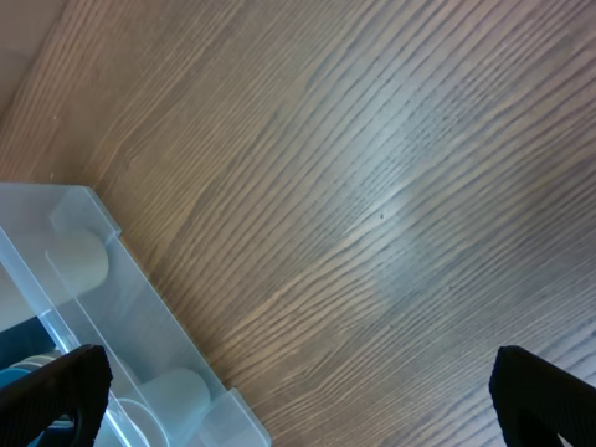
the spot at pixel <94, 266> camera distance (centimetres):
41.0
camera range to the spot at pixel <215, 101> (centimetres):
36.9
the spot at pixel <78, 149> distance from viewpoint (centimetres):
43.8
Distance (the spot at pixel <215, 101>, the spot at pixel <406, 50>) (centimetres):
17.2
